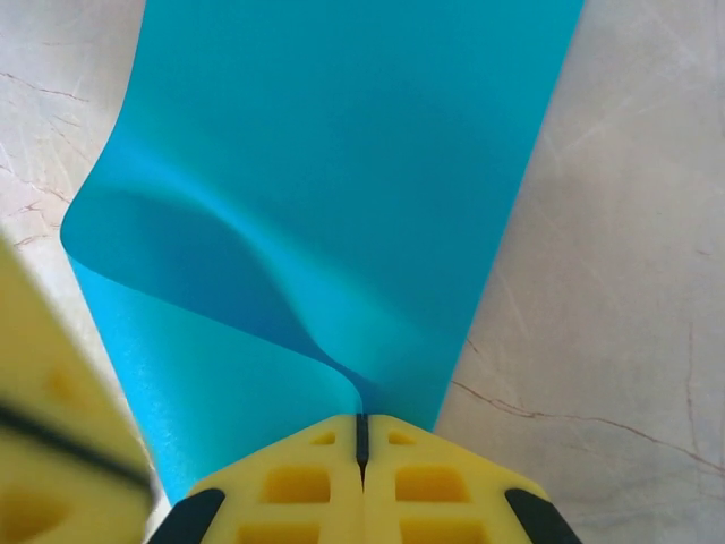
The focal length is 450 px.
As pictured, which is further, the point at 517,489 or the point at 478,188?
the point at 478,188

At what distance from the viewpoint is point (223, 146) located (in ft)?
0.328

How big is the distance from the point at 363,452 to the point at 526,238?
4.8 centimetres

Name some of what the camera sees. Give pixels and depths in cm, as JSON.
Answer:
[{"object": "pale marbled tabletop", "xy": [634, 283], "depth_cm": 7.7}]

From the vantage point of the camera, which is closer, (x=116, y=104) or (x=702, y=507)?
(x=702, y=507)

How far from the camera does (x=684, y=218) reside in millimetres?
74

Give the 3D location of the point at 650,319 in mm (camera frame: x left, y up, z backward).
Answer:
(-51, -8, -77)

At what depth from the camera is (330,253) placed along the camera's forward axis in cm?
9.3

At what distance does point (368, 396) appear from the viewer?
3.67 inches

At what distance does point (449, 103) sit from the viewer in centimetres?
8.4

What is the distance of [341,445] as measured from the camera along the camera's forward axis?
0.251ft

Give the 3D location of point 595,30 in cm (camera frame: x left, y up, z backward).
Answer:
(-4.1, 4.2, -7.6)

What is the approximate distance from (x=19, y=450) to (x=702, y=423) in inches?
3.75

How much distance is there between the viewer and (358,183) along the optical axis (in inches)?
3.57

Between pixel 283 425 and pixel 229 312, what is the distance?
29mm

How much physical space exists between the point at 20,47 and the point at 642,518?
180 mm

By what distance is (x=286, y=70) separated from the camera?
0.094m
